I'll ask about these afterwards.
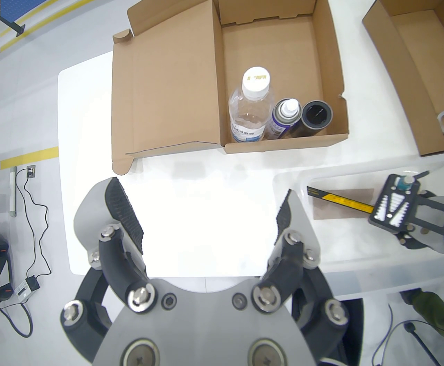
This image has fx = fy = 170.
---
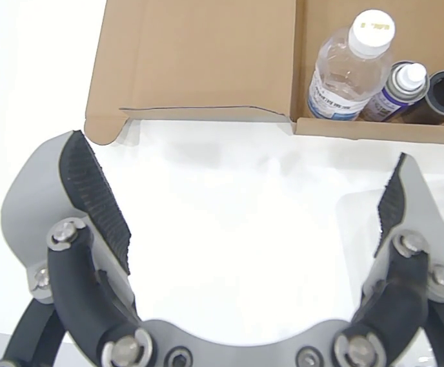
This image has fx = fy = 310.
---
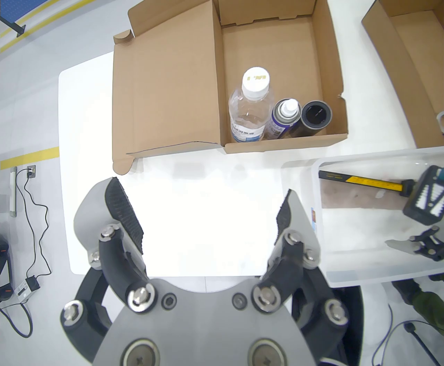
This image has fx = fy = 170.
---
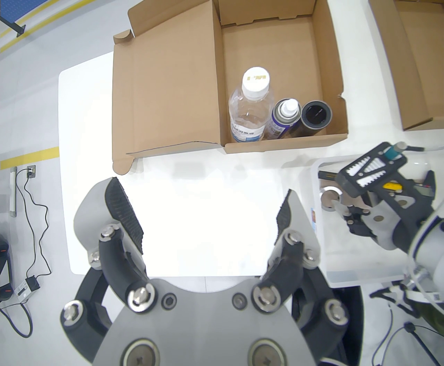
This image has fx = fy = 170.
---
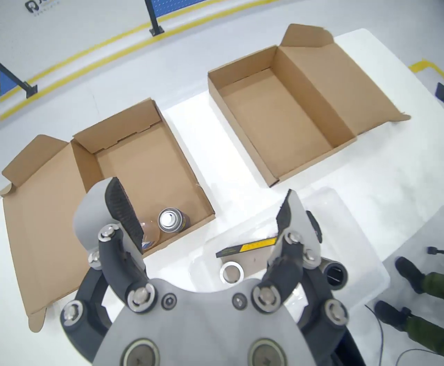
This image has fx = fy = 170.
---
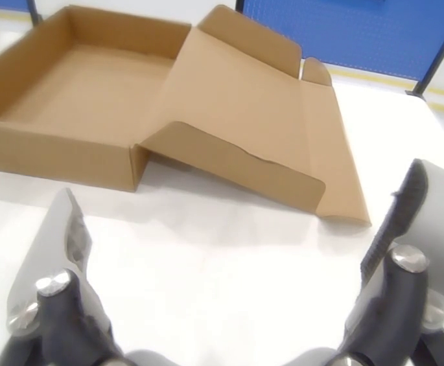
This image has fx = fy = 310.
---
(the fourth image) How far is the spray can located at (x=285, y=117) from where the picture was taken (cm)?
25.2cm
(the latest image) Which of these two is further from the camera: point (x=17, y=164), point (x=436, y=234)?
point (x=17, y=164)
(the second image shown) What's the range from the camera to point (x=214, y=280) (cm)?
39.7cm
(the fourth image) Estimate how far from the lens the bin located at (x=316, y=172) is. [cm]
32.8cm
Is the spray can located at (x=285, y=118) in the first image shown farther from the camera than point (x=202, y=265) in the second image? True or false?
false
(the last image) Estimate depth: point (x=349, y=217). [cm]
34.1cm
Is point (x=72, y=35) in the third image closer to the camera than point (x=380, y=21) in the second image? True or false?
false
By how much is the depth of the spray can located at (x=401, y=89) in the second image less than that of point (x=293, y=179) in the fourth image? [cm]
7.7cm
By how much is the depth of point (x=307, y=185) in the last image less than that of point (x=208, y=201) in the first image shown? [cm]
6.4cm
